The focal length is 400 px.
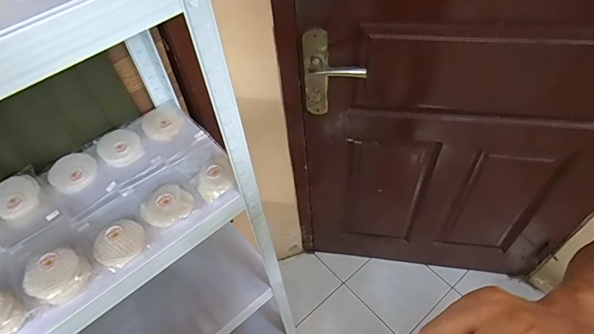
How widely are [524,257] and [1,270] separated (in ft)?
5.310

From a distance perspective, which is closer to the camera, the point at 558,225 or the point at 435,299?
the point at 558,225

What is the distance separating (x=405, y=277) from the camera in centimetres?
161.5

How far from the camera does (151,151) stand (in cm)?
76.8

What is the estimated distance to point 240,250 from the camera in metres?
1.067

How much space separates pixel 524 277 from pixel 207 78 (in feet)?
5.219

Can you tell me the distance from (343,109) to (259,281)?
500 mm

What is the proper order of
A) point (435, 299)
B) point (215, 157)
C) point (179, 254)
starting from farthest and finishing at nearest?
1. point (435, 299)
2. point (215, 157)
3. point (179, 254)

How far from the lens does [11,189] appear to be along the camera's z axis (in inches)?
27.12

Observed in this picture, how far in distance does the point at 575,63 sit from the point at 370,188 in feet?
2.195

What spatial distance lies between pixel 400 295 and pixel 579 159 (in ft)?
2.625

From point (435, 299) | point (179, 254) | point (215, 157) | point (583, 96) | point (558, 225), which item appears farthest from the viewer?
point (435, 299)

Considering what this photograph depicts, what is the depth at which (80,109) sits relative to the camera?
75.4cm

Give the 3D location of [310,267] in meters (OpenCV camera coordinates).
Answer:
(0.055, 0.412, 1.629)

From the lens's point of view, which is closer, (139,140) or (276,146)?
(139,140)

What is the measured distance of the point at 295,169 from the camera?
1266mm

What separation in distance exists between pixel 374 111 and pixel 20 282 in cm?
82.6

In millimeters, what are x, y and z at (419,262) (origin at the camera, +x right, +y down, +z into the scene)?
(501, 389, 1629)

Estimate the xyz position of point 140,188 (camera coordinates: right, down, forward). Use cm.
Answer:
(-27.9, 3.9, 71.2)

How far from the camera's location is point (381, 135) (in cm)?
112.3

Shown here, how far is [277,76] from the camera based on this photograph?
0.963m

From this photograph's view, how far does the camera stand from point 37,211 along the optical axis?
695 millimetres
